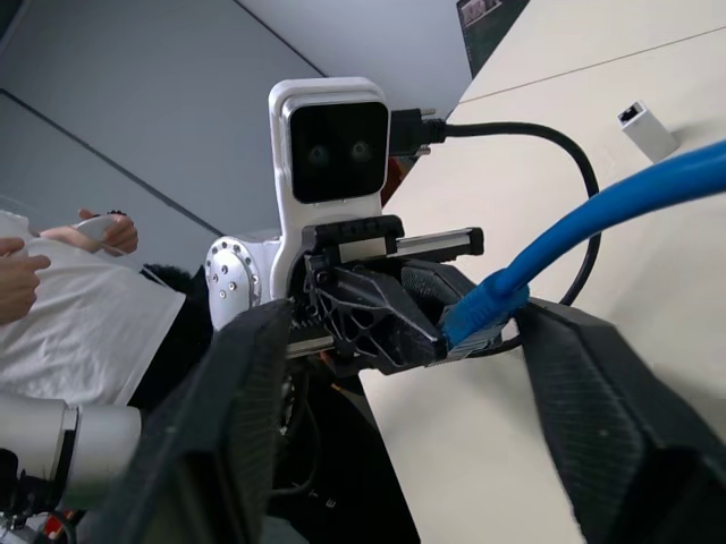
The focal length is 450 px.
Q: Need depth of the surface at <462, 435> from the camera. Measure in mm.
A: Its depth is about 288 millimetres.
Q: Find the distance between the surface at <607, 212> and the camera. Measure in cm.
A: 6.9 centimetres.
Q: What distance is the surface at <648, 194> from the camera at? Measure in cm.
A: The surface at <648, 194> sits about 6.5 centimetres away.
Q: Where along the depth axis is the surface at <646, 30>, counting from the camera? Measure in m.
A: The depth is 0.382 metres.
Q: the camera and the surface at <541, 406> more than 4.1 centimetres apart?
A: Yes.
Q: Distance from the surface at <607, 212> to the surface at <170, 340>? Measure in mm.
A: Straight line: 939 millimetres.
